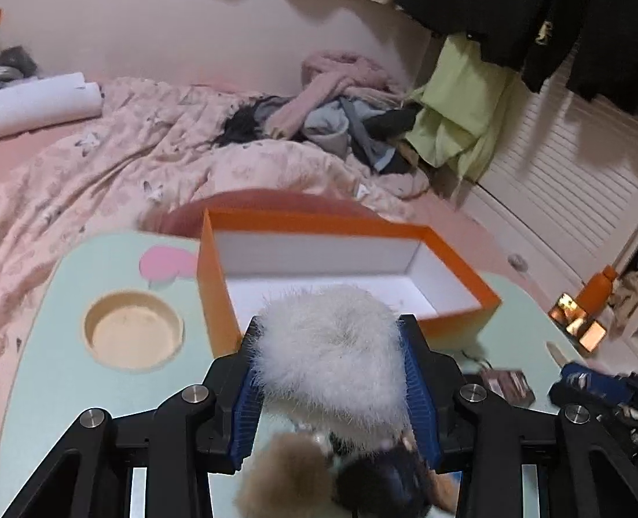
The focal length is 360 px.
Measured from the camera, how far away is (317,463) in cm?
16.8

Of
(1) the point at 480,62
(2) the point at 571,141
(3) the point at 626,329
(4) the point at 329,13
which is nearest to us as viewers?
(3) the point at 626,329

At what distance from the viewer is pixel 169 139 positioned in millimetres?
826

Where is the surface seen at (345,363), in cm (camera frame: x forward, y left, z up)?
(9.8, -0.7, -3.0)

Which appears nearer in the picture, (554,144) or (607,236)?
(607,236)

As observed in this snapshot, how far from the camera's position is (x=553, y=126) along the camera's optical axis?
2.748 ft

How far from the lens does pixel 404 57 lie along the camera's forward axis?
1356 mm

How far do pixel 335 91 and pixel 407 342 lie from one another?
110.2cm

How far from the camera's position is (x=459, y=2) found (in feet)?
2.888

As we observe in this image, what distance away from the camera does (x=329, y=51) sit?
47.78 inches

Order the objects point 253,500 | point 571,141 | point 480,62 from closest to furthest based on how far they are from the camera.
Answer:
point 253,500, point 571,141, point 480,62

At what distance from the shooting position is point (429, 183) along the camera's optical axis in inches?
47.96

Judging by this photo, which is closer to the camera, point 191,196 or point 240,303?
point 240,303

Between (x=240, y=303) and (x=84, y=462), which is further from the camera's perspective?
(x=240, y=303)

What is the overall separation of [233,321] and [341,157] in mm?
913

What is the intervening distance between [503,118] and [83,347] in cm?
123.6

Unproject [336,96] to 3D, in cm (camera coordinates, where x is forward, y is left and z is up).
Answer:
(107.1, -5.3, 52.6)

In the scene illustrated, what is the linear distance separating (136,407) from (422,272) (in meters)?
0.310

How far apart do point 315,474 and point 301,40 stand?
1420 millimetres

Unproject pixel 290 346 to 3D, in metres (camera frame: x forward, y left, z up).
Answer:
(0.099, 0.008, -0.025)

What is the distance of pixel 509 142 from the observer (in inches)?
39.29

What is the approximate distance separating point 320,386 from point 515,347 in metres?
0.349

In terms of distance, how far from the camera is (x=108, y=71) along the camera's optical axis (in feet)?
3.407
